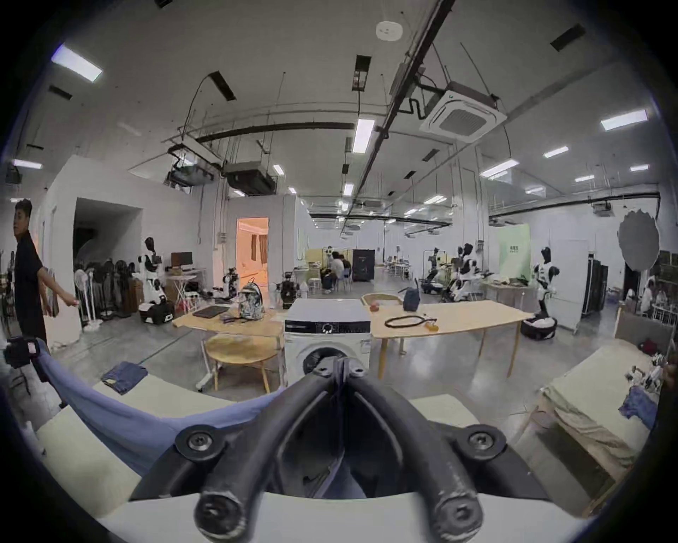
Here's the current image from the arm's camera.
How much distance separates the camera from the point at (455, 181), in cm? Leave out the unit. 567
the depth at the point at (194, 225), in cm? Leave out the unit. 510
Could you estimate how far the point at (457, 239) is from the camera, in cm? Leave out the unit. 581
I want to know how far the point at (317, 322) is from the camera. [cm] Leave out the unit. 128
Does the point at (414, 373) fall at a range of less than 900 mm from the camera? No
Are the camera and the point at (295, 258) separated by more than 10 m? No
